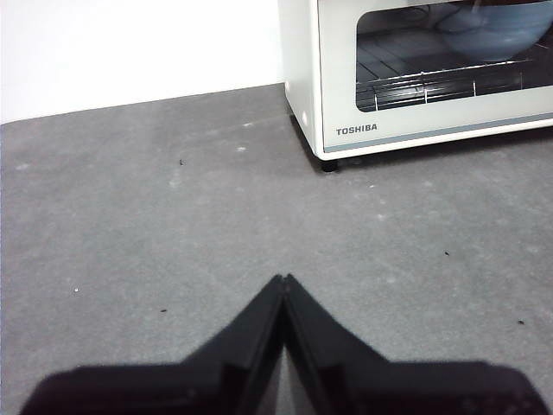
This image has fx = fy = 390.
The straight-line distance between the gripper tips and the bowl located at (488, 34) is 36.3 centimetres.
